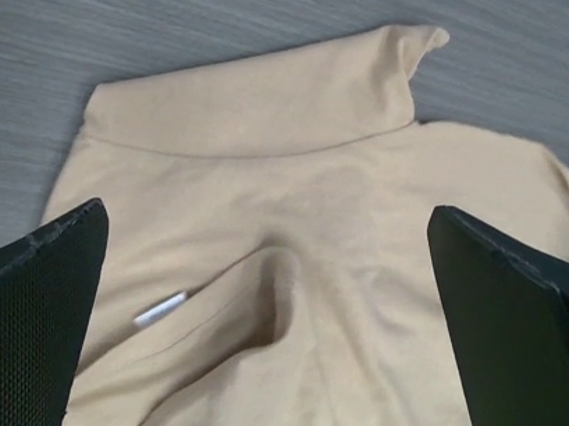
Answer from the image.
(1) Horizontally in the image, which side of the small white label near x=149, y=316 is the gripper on?
Solution: right
(2) Where the tan cloth near x=273, y=184 currently is, that's where the small white label near x=149, y=316 should go; what's the move in the camera's left/right, up/down and forward/back directions? (in cm) Positive means right and down and forward.
Solution: [+7.0, -7.4, +2.7]
